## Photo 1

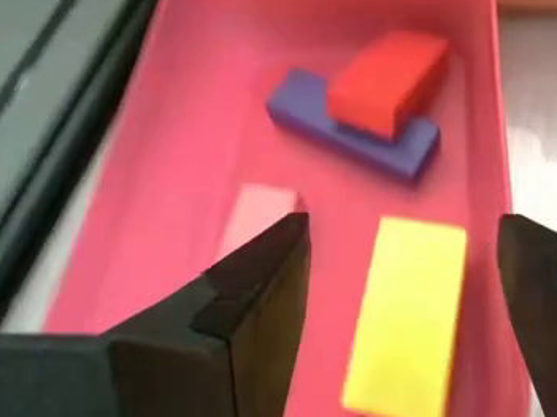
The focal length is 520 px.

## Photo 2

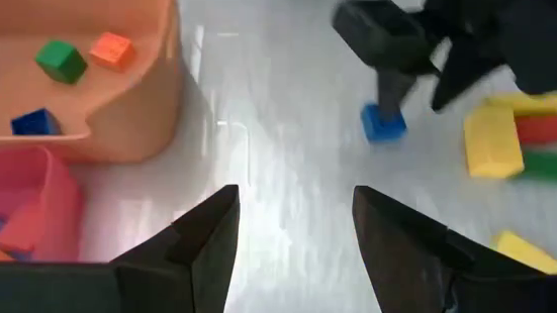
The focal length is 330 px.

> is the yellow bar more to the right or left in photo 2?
right
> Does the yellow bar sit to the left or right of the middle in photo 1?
right
